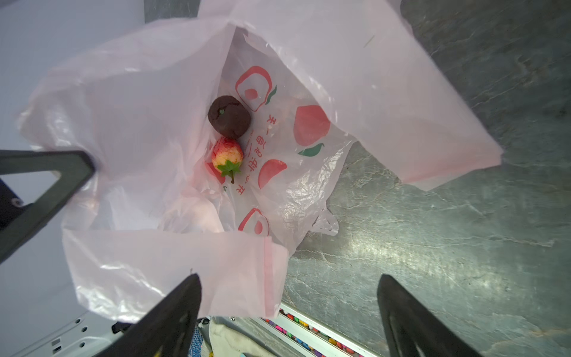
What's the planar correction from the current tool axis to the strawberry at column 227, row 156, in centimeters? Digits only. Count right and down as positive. (-9.4, 2.7)
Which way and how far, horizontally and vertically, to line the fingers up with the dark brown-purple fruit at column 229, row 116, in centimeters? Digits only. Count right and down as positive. (-8.7, -2.7)
